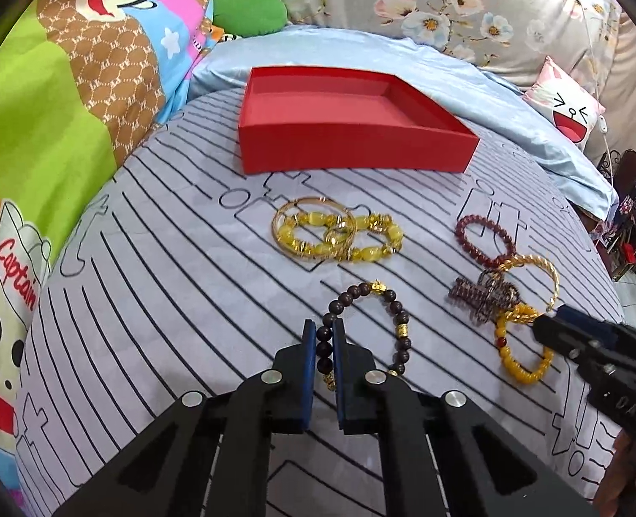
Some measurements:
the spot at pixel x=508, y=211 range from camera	228 mm
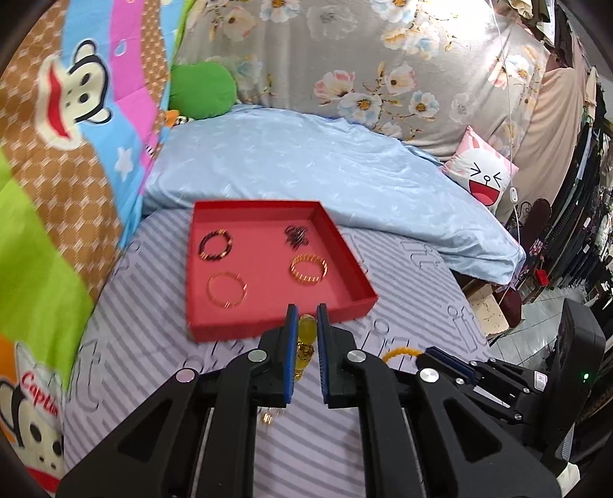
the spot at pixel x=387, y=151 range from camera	952 mm
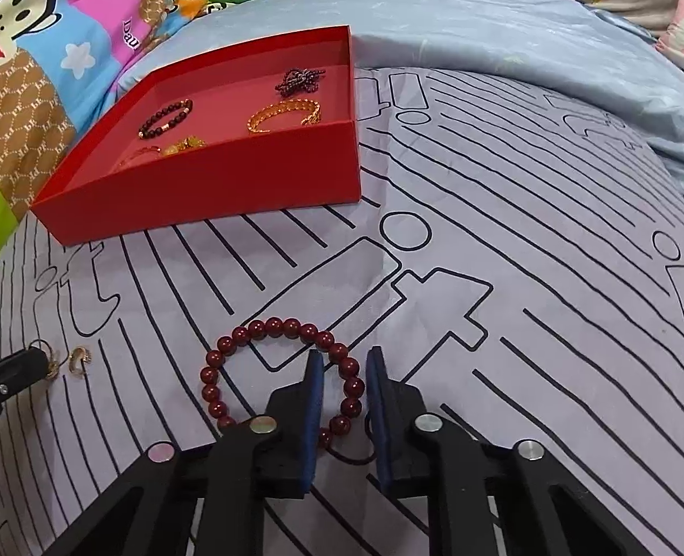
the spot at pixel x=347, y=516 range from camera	95 mm
